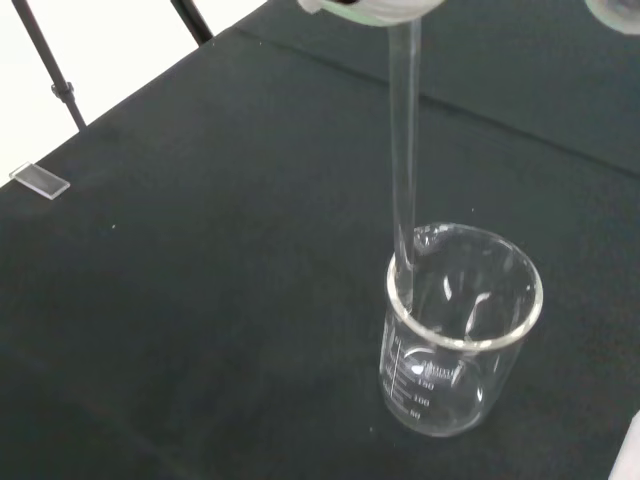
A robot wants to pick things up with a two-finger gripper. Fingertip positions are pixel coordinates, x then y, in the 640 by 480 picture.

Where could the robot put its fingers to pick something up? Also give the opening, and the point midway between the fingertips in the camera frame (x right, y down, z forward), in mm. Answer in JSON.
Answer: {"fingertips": [[363, 291], [551, 346]], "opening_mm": 89, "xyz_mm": [62, 37, 290]}

